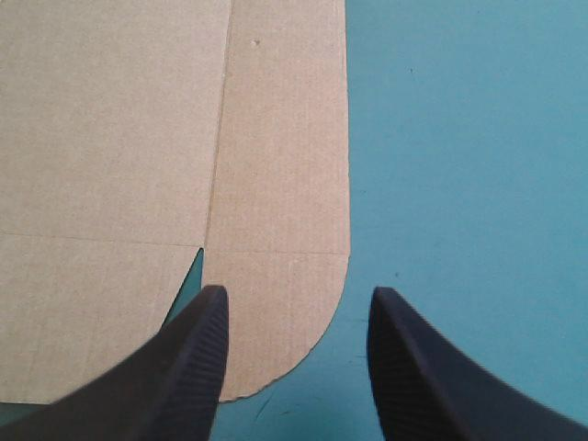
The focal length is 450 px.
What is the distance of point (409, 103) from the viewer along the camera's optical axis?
35.3 cm

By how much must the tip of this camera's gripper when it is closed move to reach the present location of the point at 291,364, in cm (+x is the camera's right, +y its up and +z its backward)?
(-0.2, -6.5, -14.6)

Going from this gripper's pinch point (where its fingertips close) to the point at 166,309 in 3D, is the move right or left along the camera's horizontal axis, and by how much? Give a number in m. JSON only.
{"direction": "left", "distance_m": 0.077}

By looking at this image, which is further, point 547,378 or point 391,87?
point 391,87

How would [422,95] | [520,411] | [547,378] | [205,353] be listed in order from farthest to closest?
[422,95]
[547,378]
[205,353]
[520,411]

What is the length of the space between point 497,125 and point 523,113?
0.02m

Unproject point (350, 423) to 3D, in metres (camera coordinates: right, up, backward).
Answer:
(0.033, -0.128, -0.261)

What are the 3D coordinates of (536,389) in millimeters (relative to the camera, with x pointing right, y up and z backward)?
(141, -110, -266)

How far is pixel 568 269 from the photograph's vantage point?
0.965 feet

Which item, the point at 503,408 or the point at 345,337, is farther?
the point at 345,337

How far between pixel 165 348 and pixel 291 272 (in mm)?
204

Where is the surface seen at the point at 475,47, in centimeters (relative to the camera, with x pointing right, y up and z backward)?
(14.8, 12.4, -37.3)

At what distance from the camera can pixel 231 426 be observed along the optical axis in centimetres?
26.0

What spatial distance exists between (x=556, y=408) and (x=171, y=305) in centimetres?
23.1

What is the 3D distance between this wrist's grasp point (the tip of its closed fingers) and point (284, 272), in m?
0.17

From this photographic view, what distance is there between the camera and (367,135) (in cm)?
34.3

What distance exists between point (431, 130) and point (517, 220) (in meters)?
0.09

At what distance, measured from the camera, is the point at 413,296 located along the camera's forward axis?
29.1cm

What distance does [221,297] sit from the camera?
0.365 ft

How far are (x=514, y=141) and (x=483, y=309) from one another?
0.423 ft

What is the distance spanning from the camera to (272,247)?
0.29 m

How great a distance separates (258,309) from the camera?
0.911 ft

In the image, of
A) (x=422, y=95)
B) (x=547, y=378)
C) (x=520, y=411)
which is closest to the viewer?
(x=520, y=411)

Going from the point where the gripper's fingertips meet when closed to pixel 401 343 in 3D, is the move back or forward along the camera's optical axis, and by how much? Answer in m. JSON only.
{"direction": "back", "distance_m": 0.031}

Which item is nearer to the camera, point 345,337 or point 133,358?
point 133,358

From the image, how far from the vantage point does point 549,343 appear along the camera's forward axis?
276 mm

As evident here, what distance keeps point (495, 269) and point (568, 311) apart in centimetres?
4.7
